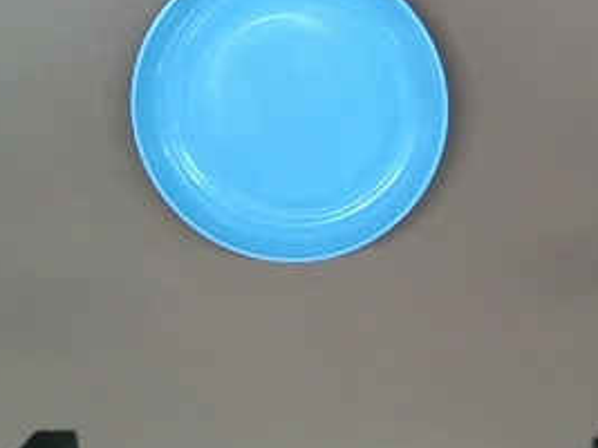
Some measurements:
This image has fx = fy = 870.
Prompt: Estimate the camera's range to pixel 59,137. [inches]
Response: ~23.4 inches

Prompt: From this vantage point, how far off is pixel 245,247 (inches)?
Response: ~23.0 inches

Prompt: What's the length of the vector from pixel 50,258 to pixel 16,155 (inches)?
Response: ~2.9 inches

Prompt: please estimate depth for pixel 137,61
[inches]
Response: ~21.5 inches

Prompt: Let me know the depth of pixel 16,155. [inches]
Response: ~23.7 inches

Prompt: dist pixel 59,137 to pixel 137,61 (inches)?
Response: ~3.4 inches

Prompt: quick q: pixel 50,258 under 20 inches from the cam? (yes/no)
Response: No

